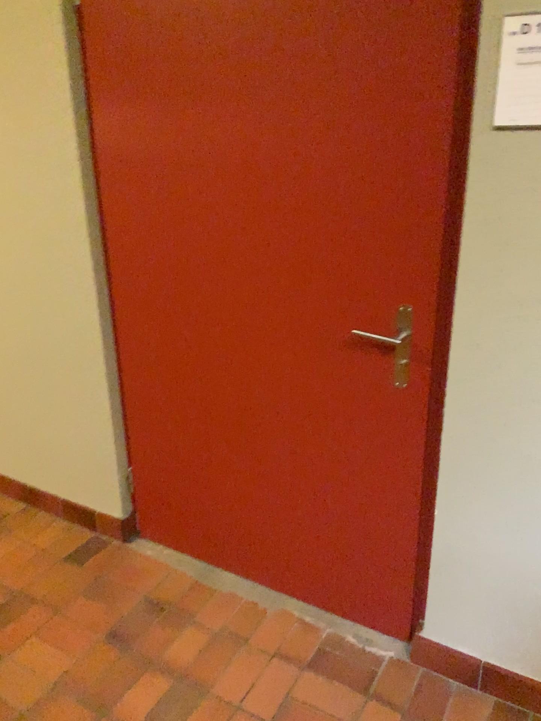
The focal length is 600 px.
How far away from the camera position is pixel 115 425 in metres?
2.24

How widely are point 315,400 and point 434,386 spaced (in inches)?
13.9

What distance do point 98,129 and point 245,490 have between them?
1.26m

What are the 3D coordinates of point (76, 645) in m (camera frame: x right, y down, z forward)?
(-0.60, 0.91, 1.85)

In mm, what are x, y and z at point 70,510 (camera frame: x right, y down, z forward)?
(-828, 655, 2492)

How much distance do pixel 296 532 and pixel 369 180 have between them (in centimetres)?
114

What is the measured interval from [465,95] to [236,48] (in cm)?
61

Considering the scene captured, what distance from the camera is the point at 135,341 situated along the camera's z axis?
208 centimetres

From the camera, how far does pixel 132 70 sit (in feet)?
5.70

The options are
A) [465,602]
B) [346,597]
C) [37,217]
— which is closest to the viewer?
[465,602]

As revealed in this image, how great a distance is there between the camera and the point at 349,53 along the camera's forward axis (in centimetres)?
141

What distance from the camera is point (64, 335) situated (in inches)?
88.0

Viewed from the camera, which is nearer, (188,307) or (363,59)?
(363,59)

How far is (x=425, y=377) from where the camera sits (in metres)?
1.57

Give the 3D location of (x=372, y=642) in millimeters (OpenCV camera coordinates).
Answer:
(317, 896, 1852)

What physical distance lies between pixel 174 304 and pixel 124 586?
1.01m

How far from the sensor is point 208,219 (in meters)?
1.76

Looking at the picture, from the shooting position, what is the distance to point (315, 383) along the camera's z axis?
1.75 m

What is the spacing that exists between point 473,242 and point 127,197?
3.56 feet

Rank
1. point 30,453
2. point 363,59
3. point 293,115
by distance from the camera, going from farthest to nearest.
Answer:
point 30,453 > point 293,115 > point 363,59

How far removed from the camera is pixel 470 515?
62.4 inches

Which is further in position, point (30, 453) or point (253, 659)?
point (30, 453)

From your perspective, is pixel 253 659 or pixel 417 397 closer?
pixel 417 397
